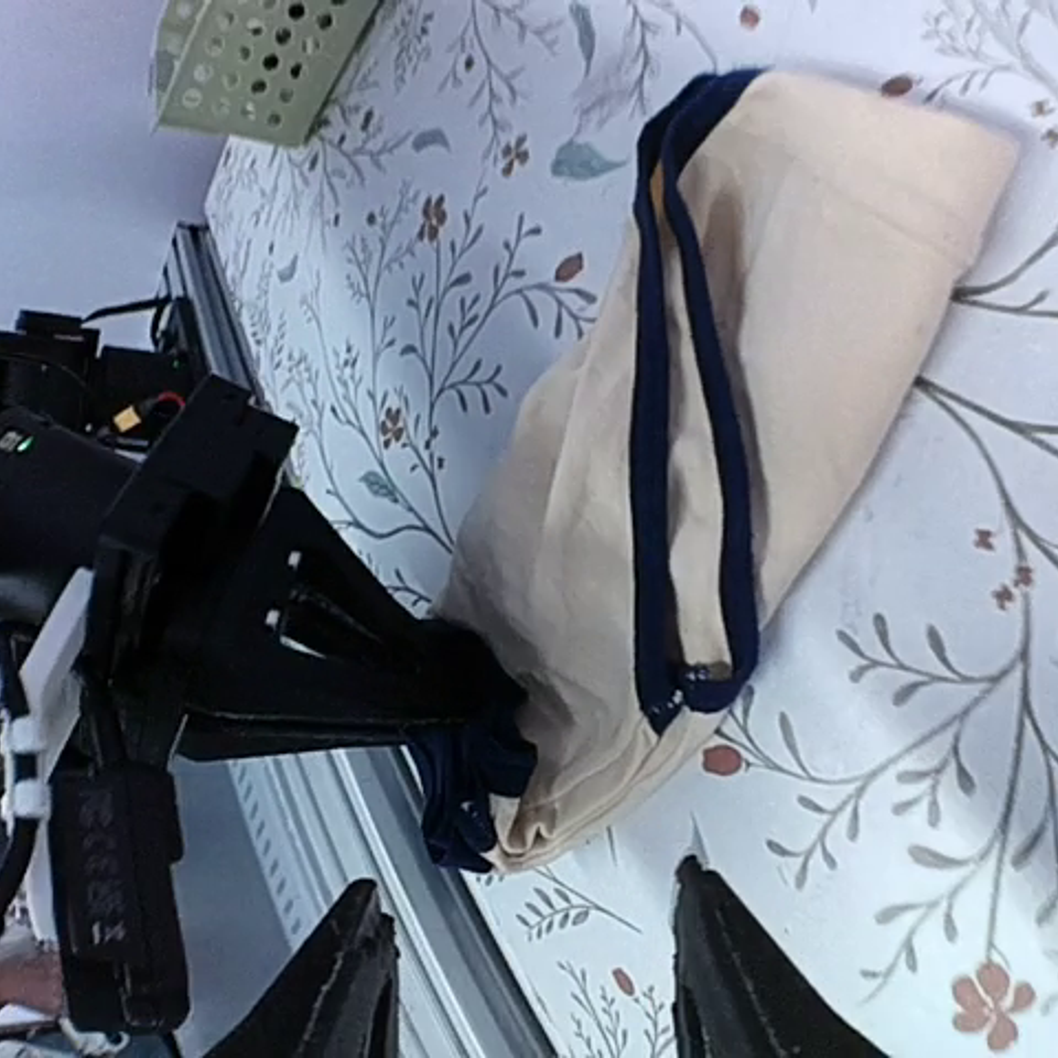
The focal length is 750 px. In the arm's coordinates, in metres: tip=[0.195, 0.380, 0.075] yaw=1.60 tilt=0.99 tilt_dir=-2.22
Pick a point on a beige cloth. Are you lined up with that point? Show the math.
Beige cloth: at (840, 199)
Going straight down, the gripper lands at: (797, 802)
Error right in the image ≈ 0.025 m
Error up in the image ≈ 0.115 m
Image right, in the arm's axes = (cos(yaw), sin(yaw)) = (cos(1.60), sin(1.60)) = (-0.029, 1.000)
Image up, in the arm's axes = (-sin(yaw), cos(yaw)) = (-1.000, -0.029)
Move = error right × image right + error up × image up = 0.025 × (-0.029, 1.000) + 0.115 × (-1.000, -0.029) = (-0.116, 0.022) m
Target = tip + move = (0.195, 0.380) + (-0.116, 0.022) = (0.079, 0.402) m
Length of the move = √((-0.116)² + 0.022²) = 0.118 m
Lined up (within 0.02 m)? 0.118 ≥ 0.02, so no
